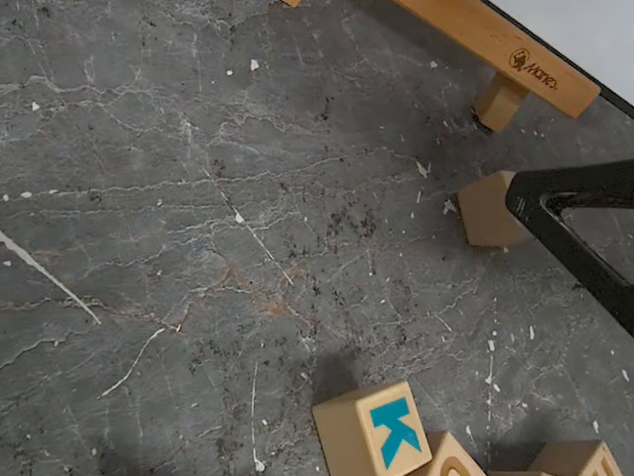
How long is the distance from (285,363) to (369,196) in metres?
0.10

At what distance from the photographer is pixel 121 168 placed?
22.5 centimetres

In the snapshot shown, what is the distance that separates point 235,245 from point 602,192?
0.14 metres

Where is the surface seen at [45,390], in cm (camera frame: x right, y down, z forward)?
(-9.1, 4.8, 18.4)

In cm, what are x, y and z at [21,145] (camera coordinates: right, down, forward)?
(-11.0, -3.2, 20.3)

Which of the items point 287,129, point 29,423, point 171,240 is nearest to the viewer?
point 29,423

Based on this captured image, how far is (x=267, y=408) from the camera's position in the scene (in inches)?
9.24

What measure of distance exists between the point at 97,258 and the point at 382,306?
140 mm

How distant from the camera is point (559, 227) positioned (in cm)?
24.6

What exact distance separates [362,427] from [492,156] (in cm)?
21.6

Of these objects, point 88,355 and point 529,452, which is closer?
point 88,355

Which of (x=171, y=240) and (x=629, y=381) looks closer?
(x=171, y=240)

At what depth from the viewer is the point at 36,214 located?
0.20 metres

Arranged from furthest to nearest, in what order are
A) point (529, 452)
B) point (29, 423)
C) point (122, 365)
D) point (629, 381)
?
point (629, 381) > point (529, 452) > point (122, 365) > point (29, 423)

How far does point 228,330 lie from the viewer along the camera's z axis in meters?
0.23

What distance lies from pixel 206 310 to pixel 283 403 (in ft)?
0.16

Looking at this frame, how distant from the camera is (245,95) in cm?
27.7

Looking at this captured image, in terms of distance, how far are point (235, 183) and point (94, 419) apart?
112mm

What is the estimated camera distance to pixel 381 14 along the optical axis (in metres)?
0.36

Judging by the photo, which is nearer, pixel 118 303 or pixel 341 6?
pixel 118 303

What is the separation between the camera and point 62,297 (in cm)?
19.7

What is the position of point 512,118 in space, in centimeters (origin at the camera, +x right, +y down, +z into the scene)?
(12.3, -7.3, 41.4)

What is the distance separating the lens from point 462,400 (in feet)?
1.00
